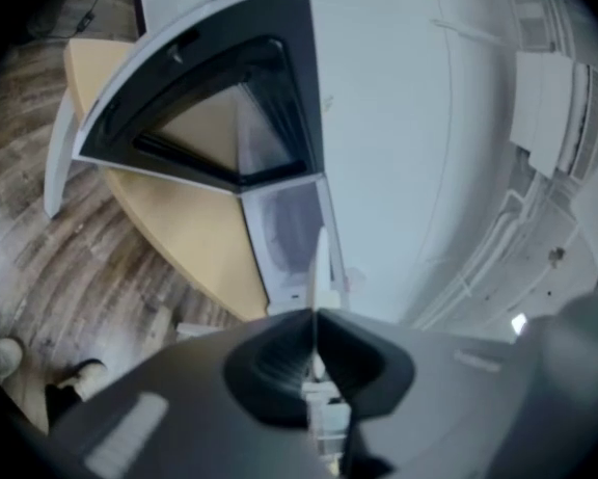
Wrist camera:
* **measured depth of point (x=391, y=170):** 1.02 m.
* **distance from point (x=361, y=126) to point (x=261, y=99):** 1.03 m.
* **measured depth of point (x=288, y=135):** 0.19 m.
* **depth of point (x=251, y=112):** 0.13 m.
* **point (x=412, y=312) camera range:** 3.20 m.
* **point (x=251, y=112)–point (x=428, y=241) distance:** 2.20 m.
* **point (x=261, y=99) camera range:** 0.11 m.
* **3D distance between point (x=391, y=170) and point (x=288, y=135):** 1.17 m.
